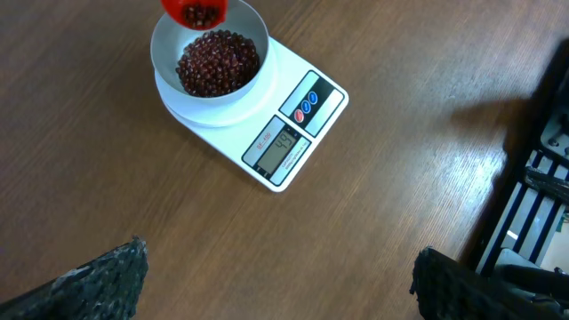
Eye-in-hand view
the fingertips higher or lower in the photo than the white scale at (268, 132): lower
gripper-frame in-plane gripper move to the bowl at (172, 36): 12.4 cm left and 5.5 cm up
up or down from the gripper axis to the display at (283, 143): down
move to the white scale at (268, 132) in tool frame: 2.0 cm left, 4.8 cm down and 25.1 cm forward
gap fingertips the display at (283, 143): 25.3 cm
